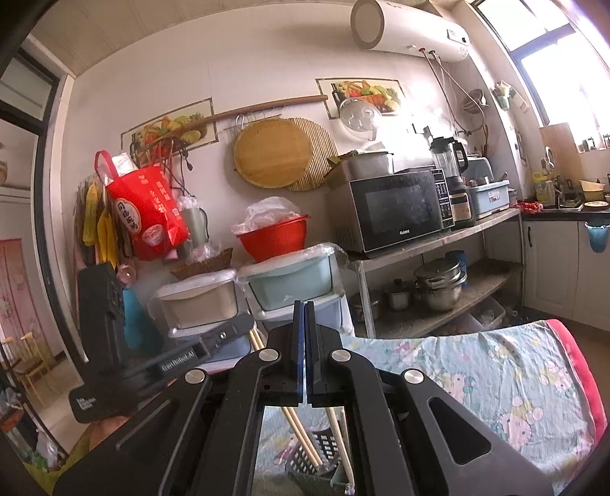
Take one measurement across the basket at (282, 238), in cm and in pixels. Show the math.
True size ≈ 23.4 cm
Opposite edges: (245, 249), (306, 231)
Size in pixels = √((306 − 245)² + (249 − 231)²) = 64 px
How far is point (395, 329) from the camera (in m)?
0.92
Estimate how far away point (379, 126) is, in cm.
106.4
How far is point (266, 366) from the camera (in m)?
0.07
